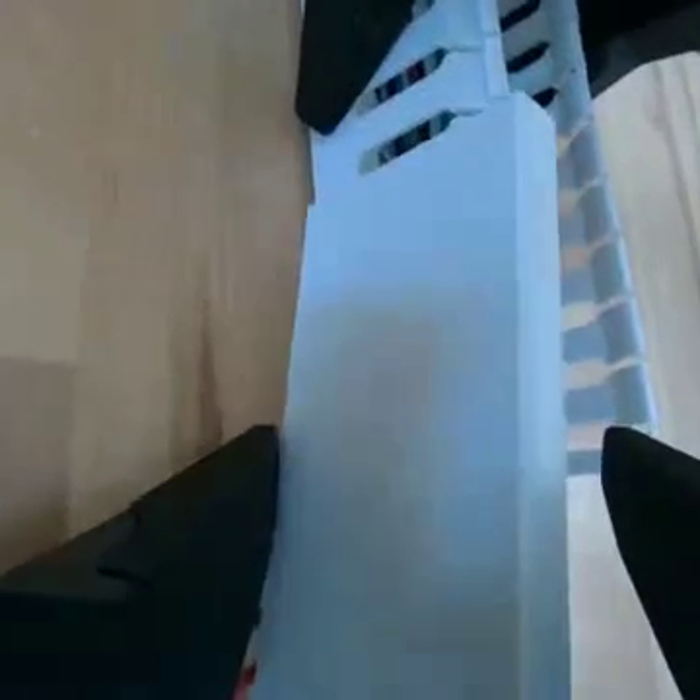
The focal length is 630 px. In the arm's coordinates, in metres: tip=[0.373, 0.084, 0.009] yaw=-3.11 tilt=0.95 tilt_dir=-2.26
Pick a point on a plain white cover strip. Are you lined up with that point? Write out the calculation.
Plain white cover strip: pixel (430, 370)
Where the gripper would land if lowered vertically: (459, 456)
Gap right in the picture ~ -0.015 m
Gap up in the picture ~ 0.011 m
Picture right, in the arm's axes = (cos(yaw), sin(yaw)) = (cos(-3.11), sin(-3.11)) = (-1.000, -0.032)
Picture up, in the arm's axes = (-sin(yaw), cos(yaw)) = (0.032, -1.000)
Move = gap right * picture right + gap up * picture up = -0.015 * (-1.000, -0.032) + 0.011 * (0.032, -1.000) = (0.015, -0.011) m
New position = tip + move = (0.373, 0.084) + (0.015, -0.011) = (0.388, 0.073) m
Distance to move = sqrt(0.015**2 + (-0.011)**2) = 0.019 m
Lined up (within 0.02 m)? 0.019 < 0.02, so yes
